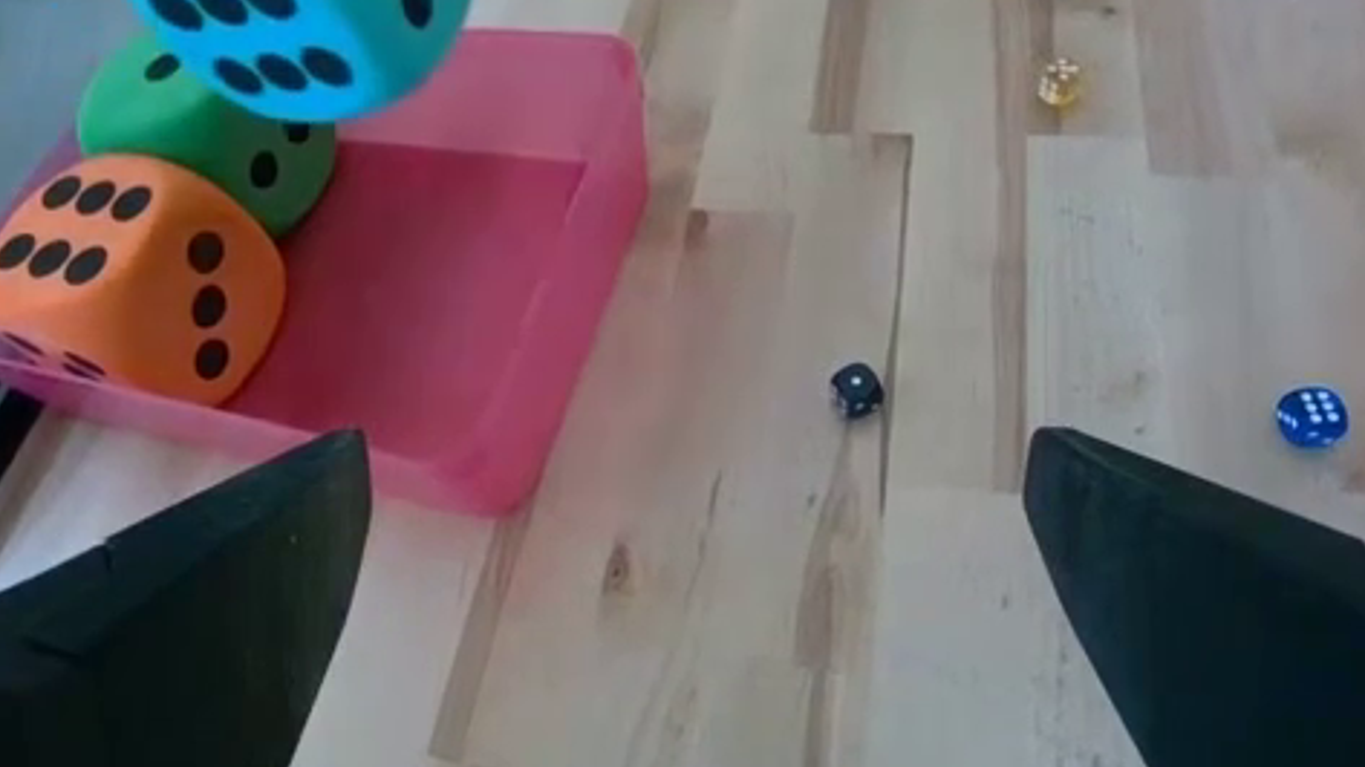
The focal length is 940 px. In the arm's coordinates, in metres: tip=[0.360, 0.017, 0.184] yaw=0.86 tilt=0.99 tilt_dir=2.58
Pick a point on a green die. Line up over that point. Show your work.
Green die: at (214, 125)
Going straight down, the gripper lands at: (810, 762)
Offset right in the picture ≈ -0.209 m
Offset up in the picture ≈ 0.234 m
Picture right, in the arm's axes = (cos(yaw), sin(yaw)) = (cos(0.86), sin(0.86)) = (0.652, 0.758)
Picture up, in the arm's axes = (-sin(yaw), cos(yaw)) = (-0.758, 0.652)
Move = offset right × picture right + offset up × picture up = -0.209 × (0.652, 0.758) + 0.234 × (-0.758, 0.652) = (-0.314, -0.006) m
New position = tip + move = (0.360, 0.017) + (-0.314, -0.006) = (0.046, 0.011) m
Length of the move = √((-0.314)² + (-0.006)²) = 0.314 m
Lined up already (within 0.02 m)? 0.314 ≥ 0.02, so no
